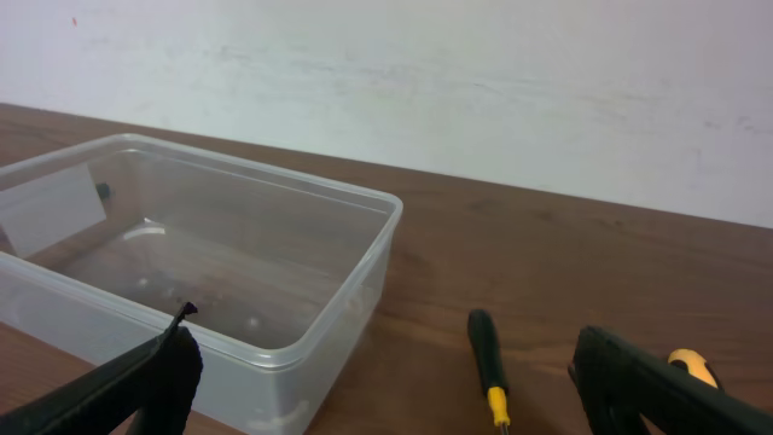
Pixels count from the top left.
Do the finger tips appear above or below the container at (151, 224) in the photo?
below
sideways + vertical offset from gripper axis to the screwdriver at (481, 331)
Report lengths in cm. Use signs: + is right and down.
7.9, 14.8
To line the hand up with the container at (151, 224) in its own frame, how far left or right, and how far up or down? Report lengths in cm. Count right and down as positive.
-26.0, 11.7
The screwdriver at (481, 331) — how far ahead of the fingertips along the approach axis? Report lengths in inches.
7.1
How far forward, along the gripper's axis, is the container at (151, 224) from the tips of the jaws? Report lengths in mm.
318
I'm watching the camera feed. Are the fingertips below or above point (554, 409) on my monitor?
above
